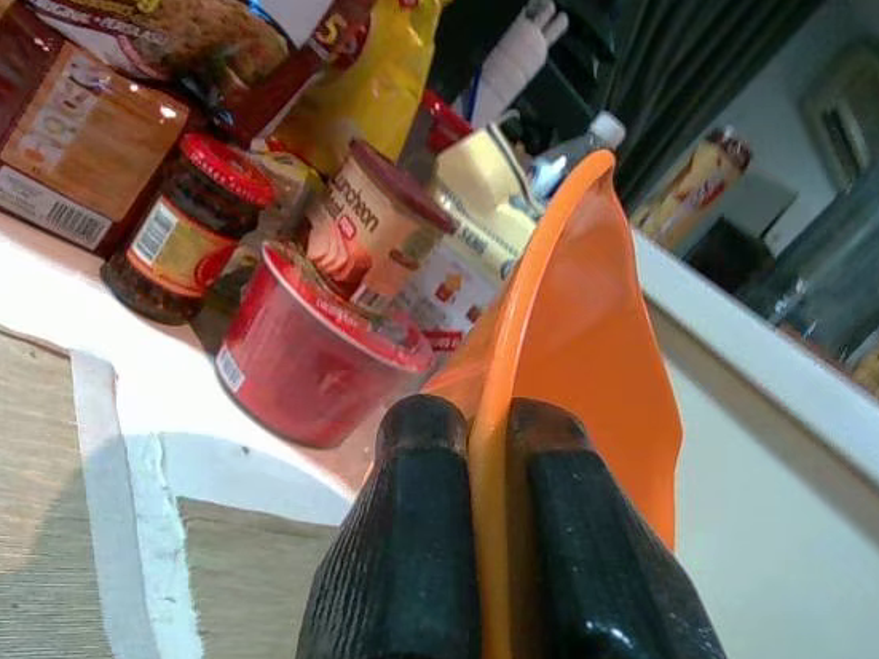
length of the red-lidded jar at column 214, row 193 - 119 mm.
